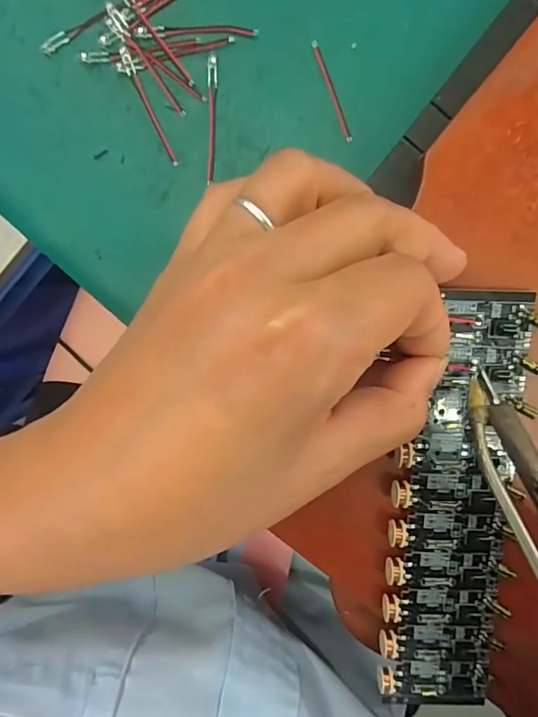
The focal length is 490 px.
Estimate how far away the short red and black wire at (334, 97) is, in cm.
19.3
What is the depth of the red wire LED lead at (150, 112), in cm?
19.9
